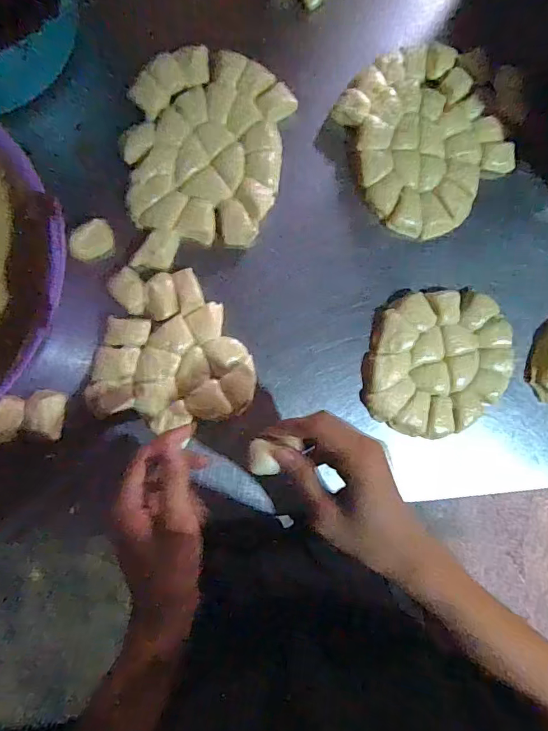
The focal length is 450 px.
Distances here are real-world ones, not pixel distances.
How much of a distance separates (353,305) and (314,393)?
0.110 metres

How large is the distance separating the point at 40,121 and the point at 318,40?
33.3 cm

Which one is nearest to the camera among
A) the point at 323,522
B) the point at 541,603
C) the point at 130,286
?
the point at 323,522

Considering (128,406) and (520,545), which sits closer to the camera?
(128,406)

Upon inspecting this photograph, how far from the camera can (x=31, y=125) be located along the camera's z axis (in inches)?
17.10

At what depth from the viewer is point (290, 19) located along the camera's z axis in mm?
527

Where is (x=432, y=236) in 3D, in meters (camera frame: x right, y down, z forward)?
(0.178, -0.145, 0.506)

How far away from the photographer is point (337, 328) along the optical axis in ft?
1.645

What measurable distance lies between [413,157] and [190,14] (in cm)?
30.4

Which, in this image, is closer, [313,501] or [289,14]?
[313,501]

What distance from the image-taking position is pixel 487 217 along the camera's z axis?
20.83 inches

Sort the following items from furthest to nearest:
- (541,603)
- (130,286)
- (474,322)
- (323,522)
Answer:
(541,603), (474,322), (130,286), (323,522)

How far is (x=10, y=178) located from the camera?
36.6 centimetres

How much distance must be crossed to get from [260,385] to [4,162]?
29.3cm

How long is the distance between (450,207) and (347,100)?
0.530 feet

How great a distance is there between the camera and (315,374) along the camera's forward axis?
0.489 meters

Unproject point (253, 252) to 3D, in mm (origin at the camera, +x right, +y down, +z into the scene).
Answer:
(-22, -120, 479)

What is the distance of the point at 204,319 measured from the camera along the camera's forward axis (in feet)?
1.479

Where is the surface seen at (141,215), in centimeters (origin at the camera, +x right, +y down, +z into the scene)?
(-13.3, -15.0, 45.2)

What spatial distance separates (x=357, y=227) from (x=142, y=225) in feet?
0.763

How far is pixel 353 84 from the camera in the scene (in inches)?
19.31

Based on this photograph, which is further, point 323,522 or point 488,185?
point 488,185

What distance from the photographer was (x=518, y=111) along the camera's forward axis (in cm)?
50.8
